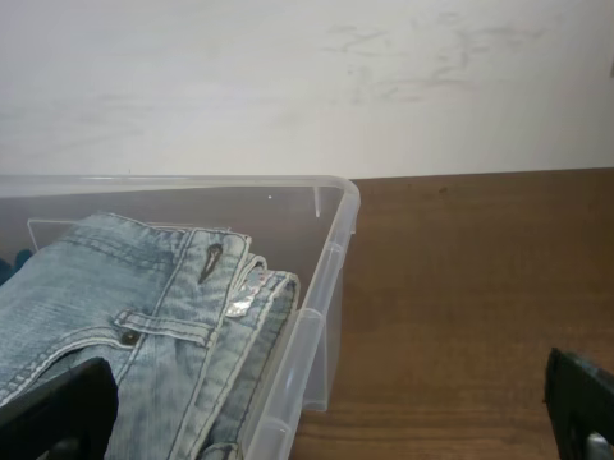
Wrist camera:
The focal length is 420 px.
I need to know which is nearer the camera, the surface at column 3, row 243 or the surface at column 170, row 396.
The surface at column 170, row 396.

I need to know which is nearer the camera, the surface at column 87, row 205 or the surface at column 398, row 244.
The surface at column 87, row 205.

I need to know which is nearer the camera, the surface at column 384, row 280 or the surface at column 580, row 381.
The surface at column 580, row 381.

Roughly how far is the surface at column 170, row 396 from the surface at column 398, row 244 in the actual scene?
32.9 centimeters.

